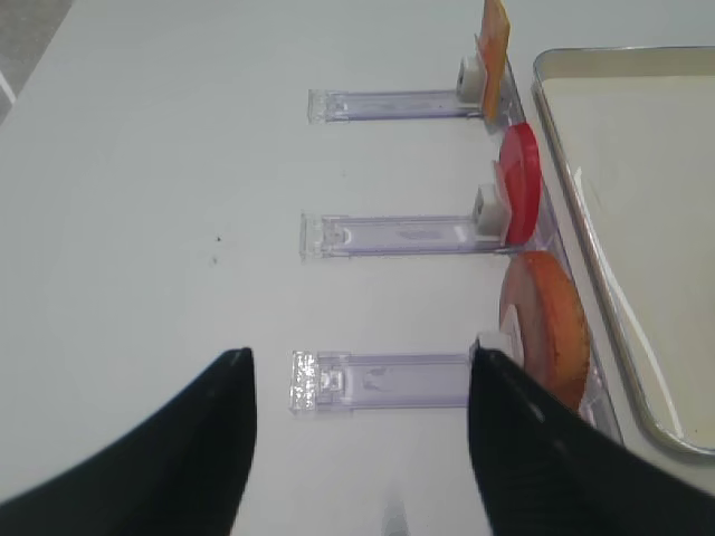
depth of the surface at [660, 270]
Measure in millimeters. 382 mm
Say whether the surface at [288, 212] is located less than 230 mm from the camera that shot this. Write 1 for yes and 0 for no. 0
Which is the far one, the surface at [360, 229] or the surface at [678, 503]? the surface at [360, 229]
